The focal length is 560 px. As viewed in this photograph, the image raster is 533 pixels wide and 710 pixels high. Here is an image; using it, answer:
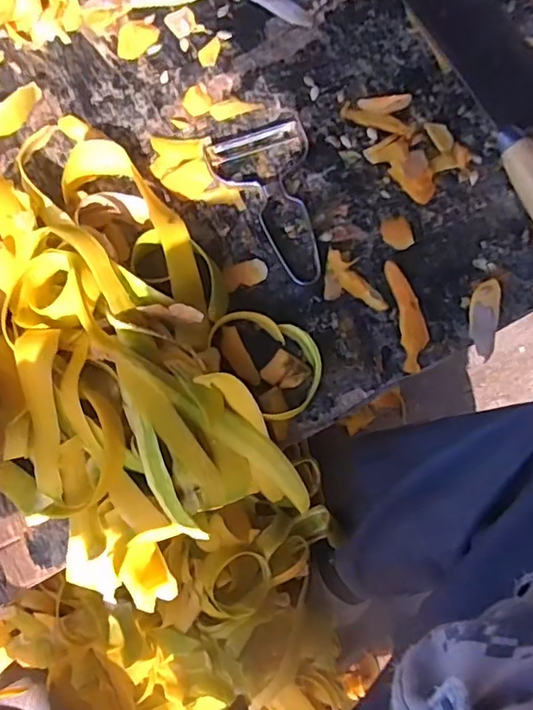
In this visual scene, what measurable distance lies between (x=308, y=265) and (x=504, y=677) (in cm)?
38.3

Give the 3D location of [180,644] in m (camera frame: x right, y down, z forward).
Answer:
(-0.097, 0.328, 0.596)

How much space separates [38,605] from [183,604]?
0.560 feet

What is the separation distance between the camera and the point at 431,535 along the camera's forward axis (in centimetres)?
43.2

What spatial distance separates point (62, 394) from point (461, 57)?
477 mm

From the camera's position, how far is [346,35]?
57.5 centimetres

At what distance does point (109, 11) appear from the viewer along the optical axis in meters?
0.566

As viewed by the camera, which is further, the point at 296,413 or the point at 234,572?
the point at 234,572

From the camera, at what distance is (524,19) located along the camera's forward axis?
60.5 centimetres

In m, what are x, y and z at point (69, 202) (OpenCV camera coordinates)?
(-0.176, -0.134, 0.504)

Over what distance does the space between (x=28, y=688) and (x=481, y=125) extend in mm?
776

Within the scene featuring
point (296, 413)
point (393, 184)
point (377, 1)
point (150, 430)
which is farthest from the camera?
point (377, 1)

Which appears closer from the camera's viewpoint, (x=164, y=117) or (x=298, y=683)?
(x=164, y=117)

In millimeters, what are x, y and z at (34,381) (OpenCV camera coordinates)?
(-172, 20, 403)

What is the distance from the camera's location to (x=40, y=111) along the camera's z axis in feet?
1.769

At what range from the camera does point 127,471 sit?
42.2 cm

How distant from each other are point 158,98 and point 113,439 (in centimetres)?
33.2

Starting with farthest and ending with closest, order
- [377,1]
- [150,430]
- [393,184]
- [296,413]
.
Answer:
[377,1] > [393,184] > [296,413] > [150,430]

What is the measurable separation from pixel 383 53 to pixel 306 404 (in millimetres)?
346

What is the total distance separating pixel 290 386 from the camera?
0.477m

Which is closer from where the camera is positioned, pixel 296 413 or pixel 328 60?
pixel 296 413

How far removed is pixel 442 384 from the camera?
31.65 inches

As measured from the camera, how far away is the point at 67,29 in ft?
1.840
